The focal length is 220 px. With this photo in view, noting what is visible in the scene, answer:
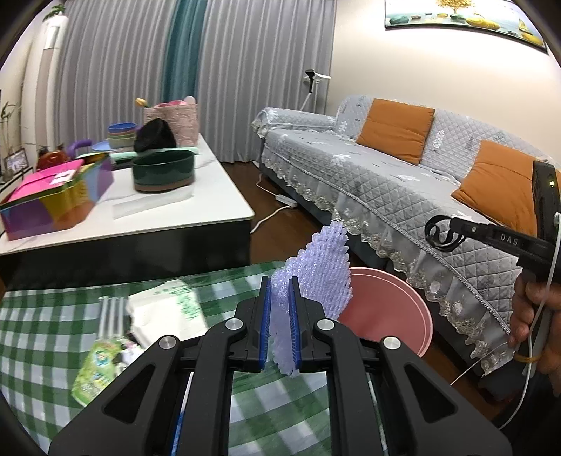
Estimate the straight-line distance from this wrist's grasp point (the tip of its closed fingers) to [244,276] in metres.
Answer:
0.230

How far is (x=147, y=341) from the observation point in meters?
0.186

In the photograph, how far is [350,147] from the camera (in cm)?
116.0

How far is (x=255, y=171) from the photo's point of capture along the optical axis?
6.304ft

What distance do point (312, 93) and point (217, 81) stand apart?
3.139 ft

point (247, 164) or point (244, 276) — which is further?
point (247, 164)

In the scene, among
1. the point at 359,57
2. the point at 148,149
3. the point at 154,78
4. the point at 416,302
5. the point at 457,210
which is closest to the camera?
the point at 416,302

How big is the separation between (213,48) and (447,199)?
2145mm

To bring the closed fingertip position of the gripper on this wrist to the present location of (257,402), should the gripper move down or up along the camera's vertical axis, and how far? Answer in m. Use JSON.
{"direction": "down", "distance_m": 0.153}

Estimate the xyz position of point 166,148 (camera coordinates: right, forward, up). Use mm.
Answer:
(-371, 595, 261)

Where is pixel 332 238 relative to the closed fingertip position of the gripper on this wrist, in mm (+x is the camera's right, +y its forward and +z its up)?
(38, 27, 27)

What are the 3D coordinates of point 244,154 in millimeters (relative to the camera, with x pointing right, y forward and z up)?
(-380, 2138, 773)

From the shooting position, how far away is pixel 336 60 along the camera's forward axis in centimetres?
176.9

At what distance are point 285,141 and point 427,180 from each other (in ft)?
2.865

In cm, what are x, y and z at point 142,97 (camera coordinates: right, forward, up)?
(-123.8, 136.8, 117.6)

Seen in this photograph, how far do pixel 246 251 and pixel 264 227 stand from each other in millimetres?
742

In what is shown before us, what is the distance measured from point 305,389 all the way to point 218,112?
2.150 metres

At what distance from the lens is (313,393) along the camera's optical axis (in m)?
0.191

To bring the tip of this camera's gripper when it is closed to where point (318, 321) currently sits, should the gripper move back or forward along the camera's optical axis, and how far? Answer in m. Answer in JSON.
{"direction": "back", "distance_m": 0.052}

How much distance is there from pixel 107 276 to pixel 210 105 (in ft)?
6.431

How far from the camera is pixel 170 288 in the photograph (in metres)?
0.259

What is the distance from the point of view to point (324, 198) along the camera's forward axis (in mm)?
993

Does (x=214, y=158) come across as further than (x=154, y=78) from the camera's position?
No

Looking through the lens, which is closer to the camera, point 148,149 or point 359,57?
point 148,149

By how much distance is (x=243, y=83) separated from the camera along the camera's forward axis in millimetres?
1724

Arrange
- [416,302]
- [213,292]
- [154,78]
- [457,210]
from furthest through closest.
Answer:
[154,78], [457,210], [416,302], [213,292]

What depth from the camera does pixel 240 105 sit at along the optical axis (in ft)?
6.018
